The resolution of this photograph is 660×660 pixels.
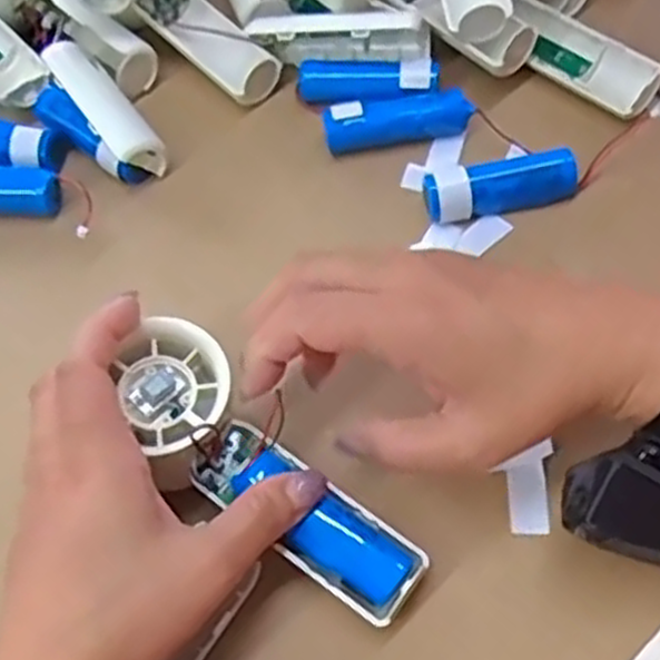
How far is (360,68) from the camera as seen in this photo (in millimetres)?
451

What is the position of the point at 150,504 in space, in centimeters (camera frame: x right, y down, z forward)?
(-6.1, 5.9, 29.0)

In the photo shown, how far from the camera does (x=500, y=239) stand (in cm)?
41.4

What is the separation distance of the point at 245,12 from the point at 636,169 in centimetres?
22.6

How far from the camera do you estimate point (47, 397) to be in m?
0.322

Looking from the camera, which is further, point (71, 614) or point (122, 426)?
point (122, 426)

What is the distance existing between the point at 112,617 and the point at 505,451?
140mm

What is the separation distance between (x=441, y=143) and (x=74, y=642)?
0.298 meters

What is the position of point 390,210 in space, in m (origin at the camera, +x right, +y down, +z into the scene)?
(0.030, -0.059, 0.425)

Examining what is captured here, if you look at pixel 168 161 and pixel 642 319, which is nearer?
pixel 642 319

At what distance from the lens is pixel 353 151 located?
17.29 inches

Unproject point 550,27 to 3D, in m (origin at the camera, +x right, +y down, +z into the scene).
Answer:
(0.119, -0.163, 0.462)

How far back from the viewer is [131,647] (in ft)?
0.844

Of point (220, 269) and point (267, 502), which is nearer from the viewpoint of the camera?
point (267, 502)

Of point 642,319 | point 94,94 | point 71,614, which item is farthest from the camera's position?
point 94,94

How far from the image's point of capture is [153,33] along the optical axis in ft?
1.570

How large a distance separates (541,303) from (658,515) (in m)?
0.084

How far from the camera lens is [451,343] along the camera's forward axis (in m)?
0.286

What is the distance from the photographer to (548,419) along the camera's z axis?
0.295 meters

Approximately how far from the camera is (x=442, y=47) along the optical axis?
460 millimetres

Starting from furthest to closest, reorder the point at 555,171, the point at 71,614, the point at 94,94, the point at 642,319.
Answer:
1. the point at 94,94
2. the point at 555,171
3. the point at 642,319
4. the point at 71,614

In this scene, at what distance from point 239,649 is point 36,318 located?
18.8cm

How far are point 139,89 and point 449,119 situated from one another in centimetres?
17.0
